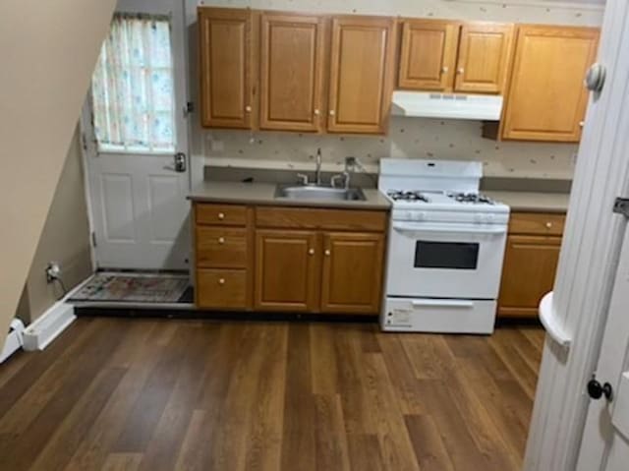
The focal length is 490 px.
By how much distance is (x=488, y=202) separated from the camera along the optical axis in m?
3.53

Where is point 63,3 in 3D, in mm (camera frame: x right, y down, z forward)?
(-694, -641, 1360)

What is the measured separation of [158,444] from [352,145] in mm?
2590

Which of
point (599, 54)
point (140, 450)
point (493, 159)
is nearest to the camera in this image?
point (599, 54)

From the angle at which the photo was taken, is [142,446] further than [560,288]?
Yes

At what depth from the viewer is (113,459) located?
7.29ft

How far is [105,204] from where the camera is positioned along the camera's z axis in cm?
414

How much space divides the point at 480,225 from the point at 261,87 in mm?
1808

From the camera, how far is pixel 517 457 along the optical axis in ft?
7.72

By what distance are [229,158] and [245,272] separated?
1.00 metres

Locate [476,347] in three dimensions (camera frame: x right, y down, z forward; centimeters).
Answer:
(112, 78, 342)

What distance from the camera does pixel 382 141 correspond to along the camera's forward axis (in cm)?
396

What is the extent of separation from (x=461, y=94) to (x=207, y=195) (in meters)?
1.94

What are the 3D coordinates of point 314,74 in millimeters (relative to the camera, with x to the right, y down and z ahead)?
(-3, -1140, 3480)

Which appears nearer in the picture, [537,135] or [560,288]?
[560,288]

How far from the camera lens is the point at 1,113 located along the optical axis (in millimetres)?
1127

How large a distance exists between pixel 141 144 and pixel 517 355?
328 centimetres

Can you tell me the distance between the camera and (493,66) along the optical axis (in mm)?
3496

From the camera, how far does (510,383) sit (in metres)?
2.98

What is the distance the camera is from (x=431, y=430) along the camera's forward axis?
253cm

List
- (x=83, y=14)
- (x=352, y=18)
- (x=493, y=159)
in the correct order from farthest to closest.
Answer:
(x=493, y=159)
(x=352, y=18)
(x=83, y=14)

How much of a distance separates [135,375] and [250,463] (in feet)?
3.40

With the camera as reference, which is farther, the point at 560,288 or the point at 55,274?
the point at 55,274
